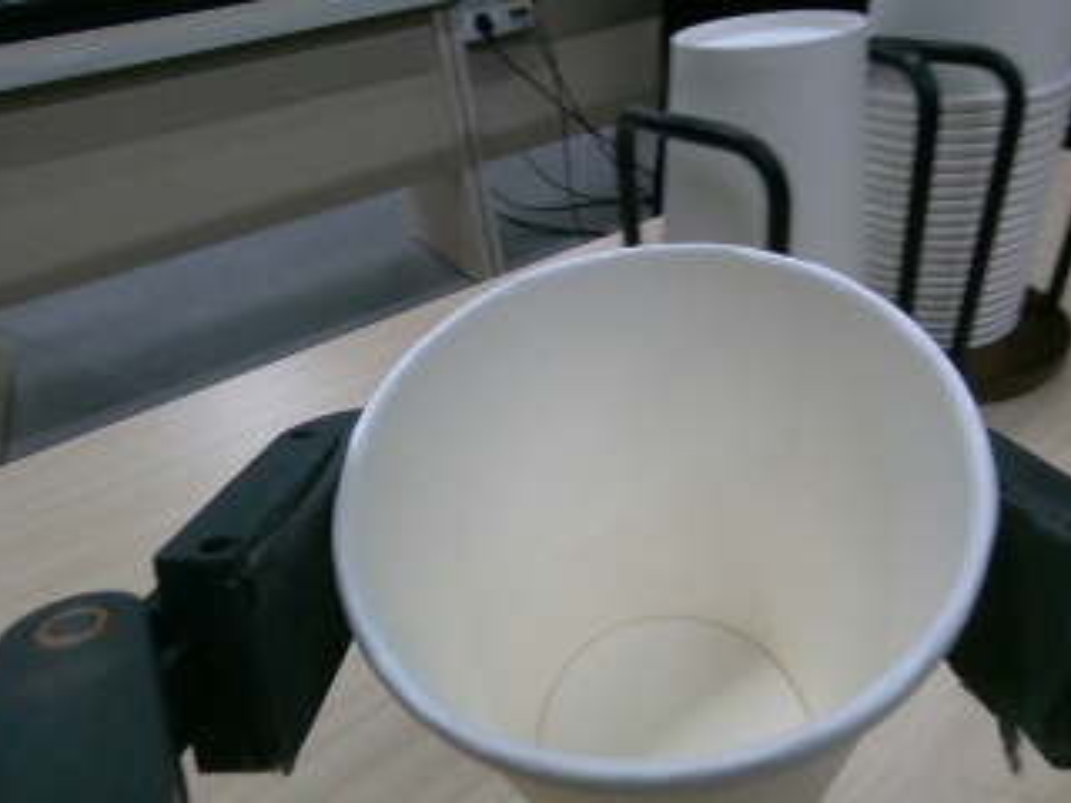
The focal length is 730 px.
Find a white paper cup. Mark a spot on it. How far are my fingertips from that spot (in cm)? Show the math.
Where the fingertips would meet: pixel (637, 450), depth ≈ 11.4 cm
White paper cup: pixel (671, 503), depth ≈ 12.2 cm
Ahead = object depth − fingertip depth = 12.2 − 11.4 = 0.8 cm
Right of the fingertips ≈ 0.6 cm
Down from the fingertips ≈ 0.9 cm
Straight-line distance = √(ahead² + right² + down²) = √(0.8² + 0.6² + 0.9²) = 1.3 cm
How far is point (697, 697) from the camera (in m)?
0.13
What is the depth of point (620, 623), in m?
0.15
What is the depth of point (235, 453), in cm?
31.6
